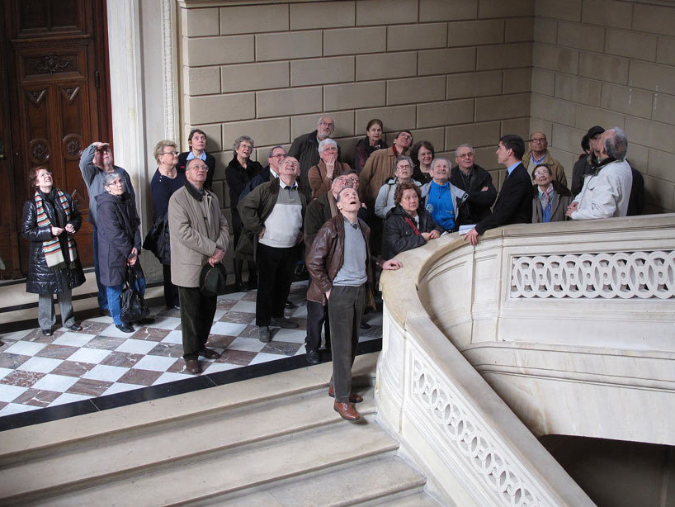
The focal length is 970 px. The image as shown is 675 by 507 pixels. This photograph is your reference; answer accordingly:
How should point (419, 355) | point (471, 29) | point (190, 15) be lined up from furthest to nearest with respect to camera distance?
point (471, 29), point (190, 15), point (419, 355)

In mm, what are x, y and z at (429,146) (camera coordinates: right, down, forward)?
(873, -1013, 9189)

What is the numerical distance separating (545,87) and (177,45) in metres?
4.50

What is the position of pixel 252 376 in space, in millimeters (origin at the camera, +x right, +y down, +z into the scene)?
(-674, 977, 7680)

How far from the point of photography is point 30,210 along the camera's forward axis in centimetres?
812

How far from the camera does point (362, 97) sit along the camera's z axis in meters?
10.6

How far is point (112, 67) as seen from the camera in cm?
960

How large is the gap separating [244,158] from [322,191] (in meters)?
1.12

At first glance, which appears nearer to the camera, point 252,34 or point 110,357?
point 110,357

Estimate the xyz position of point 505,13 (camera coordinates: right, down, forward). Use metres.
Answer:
(1.96, -2.79, 11.31)

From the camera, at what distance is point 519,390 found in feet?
25.4

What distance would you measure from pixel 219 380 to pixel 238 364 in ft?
1.15

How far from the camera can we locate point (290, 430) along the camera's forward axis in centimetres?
703

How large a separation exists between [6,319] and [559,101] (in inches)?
260

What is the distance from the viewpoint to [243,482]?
6532 millimetres

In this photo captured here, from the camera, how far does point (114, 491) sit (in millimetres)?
6350

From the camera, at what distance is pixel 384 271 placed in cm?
745

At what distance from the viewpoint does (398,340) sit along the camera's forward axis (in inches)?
270

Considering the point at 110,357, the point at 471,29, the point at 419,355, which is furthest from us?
the point at 471,29

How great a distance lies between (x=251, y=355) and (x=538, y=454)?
2.99 meters

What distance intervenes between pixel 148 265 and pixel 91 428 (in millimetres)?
3355

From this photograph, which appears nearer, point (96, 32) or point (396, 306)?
point (396, 306)
